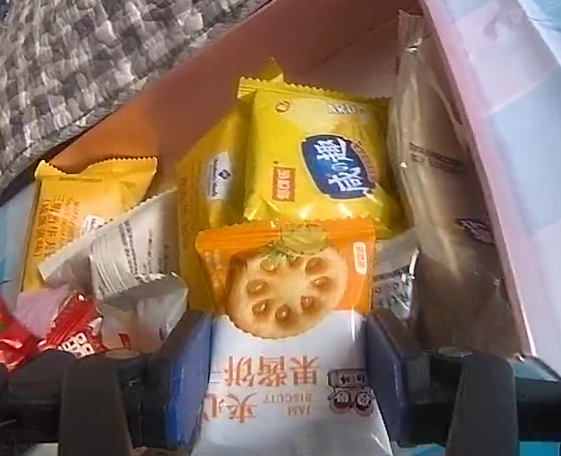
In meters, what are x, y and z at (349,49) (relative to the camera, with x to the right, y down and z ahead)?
(0.034, -0.086, 0.301)

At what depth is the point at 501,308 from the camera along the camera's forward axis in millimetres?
159

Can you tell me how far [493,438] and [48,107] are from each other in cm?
42.7

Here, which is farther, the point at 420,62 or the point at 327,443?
the point at 420,62

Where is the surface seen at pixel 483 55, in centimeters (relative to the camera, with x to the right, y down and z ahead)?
(8.5, -7.1, 25.2)

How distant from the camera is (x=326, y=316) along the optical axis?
142mm

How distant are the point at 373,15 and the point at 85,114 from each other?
227 millimetres

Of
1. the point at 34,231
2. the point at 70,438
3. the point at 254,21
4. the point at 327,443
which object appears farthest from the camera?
the point at 34,231

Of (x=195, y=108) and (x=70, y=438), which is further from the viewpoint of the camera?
(x=195, y=108)

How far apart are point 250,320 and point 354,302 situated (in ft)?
0.08

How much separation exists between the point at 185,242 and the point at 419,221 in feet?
0.32

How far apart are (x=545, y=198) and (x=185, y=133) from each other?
0.21 metres

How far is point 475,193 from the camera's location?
0.18 m

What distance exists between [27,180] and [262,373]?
0.40 m

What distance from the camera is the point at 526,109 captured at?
22.8 centimetres

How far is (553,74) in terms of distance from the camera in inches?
8.89

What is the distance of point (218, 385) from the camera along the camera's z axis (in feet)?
0.46

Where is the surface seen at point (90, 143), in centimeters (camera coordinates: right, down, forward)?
(-10.9, -4.8, 35.4)

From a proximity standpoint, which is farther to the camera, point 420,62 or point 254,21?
point 254,21

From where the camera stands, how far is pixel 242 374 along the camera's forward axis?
0.14m

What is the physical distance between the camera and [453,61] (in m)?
0.20

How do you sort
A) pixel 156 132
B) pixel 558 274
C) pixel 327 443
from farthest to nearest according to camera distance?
pixel 156 132 > pixel 558 274 > pixel 327 443

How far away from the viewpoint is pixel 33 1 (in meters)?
0.50
